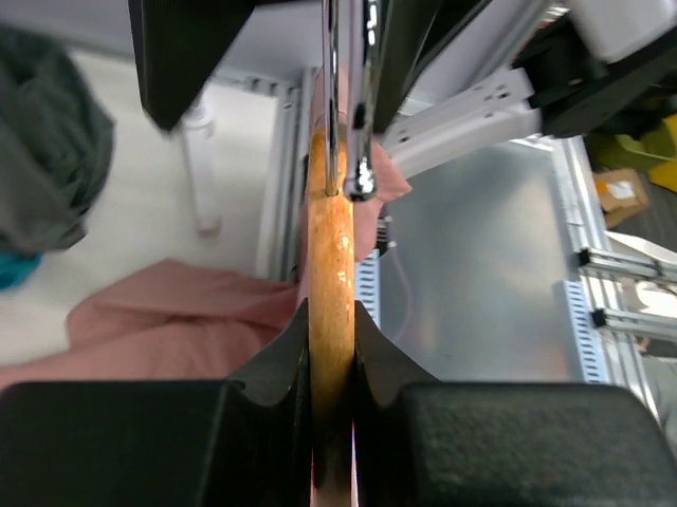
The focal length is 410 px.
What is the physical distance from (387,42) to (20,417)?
0.102m

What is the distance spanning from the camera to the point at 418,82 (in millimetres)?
737

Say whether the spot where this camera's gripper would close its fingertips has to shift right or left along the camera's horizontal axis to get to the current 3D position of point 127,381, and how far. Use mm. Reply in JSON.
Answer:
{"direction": "left", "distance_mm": 16}

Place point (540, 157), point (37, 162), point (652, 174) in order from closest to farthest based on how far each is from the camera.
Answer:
point (37, 162) < point (540, 157) < point (652, 174)

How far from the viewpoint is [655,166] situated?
196.9 cm

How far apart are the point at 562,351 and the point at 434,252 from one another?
25.0 cm

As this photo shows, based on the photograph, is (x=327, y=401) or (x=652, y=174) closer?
(x=327, y=401)

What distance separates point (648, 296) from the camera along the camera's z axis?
0.713 metres

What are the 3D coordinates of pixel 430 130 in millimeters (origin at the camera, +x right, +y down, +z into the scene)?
(88, -125, 404)

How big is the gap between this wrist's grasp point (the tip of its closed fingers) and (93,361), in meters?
0.392

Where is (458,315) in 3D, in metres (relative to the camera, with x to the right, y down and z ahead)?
(0.174, 0.085, 0.605)

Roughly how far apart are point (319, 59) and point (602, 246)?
605mm

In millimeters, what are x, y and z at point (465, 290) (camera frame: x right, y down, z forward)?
(191, 51, 626)

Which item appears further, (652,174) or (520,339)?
(652,174)

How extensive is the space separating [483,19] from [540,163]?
0.987ft

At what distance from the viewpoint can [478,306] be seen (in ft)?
2.037

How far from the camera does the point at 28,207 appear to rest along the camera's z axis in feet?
1.061

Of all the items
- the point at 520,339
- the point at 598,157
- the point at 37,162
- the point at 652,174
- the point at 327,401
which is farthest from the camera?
the point at 652,174

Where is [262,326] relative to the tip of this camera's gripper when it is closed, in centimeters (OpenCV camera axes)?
(-9.4, 6.8, 36.5)

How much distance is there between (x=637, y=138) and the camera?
1.618 meters

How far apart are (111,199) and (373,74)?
0.540 m

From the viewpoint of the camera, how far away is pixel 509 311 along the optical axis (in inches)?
24.97

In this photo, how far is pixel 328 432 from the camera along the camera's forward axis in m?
0.099

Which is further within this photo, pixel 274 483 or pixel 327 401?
pixel 327 401

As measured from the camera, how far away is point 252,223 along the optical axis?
56.9cm

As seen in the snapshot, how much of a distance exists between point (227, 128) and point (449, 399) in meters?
0.647

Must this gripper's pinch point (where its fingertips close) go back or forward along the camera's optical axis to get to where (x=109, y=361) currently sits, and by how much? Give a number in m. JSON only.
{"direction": "forward", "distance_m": 0.288}
